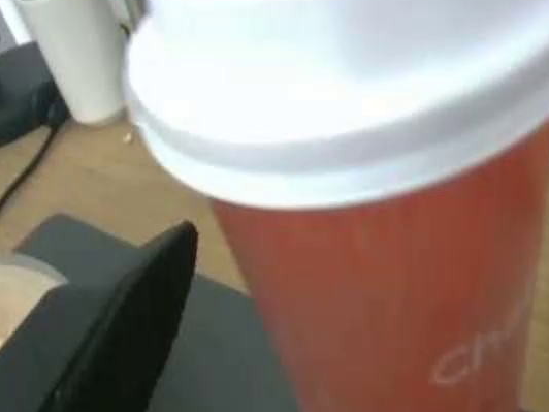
Prompt: Which of these two is further from the camera: point (311,299), point (446,16)?
Response: point (311,299)

Prompt: Does point (7,215) lie farther from the camera than point (264,32)? Yes or no?
Response: yes

Prompt: For this image, is point (2,410) less than 0.2 m away from the camera? Yes or no?
Response: yes

Prompt: Depth to point (402,264), please.
Response: 0.078 m

Prompt: Can you measure point (2,410) to point (446,16)?
Response: 0.073 m

Prompt: is point (427,67) further away than 0.028 m from cam
Yes or no?
Response: yes

